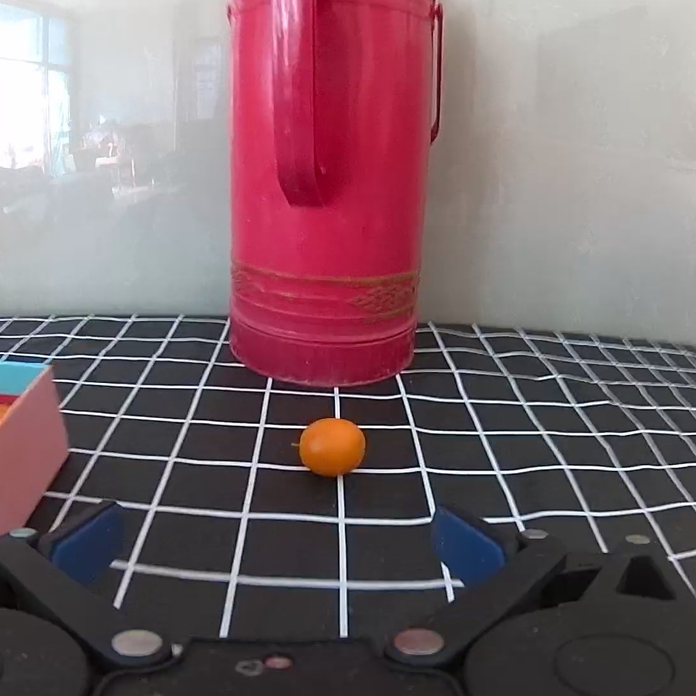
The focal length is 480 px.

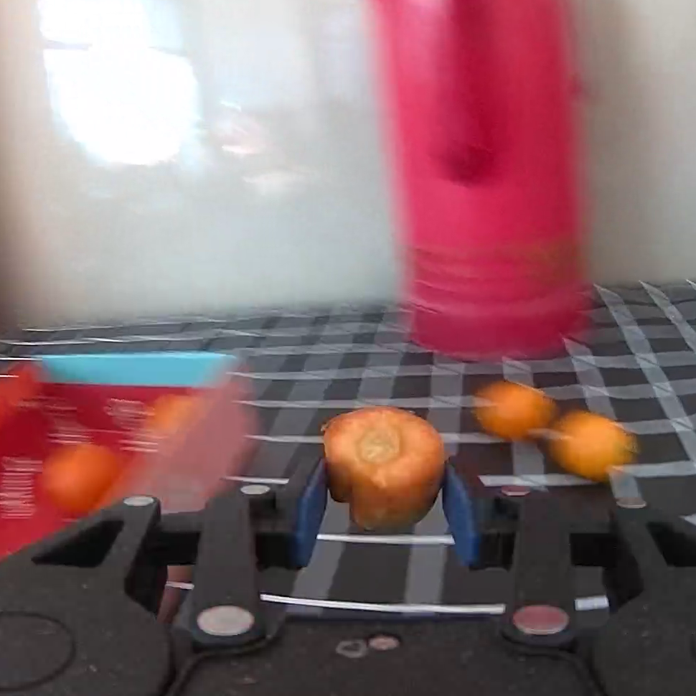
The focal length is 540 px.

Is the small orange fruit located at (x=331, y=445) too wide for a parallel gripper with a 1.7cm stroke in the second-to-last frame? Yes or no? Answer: Yes.
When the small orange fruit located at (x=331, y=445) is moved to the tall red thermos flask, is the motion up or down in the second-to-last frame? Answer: up
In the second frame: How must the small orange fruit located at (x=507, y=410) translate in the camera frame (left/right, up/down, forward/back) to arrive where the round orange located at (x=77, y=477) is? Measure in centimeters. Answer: left by 22.2 / down by 3.4 / back by 3.5
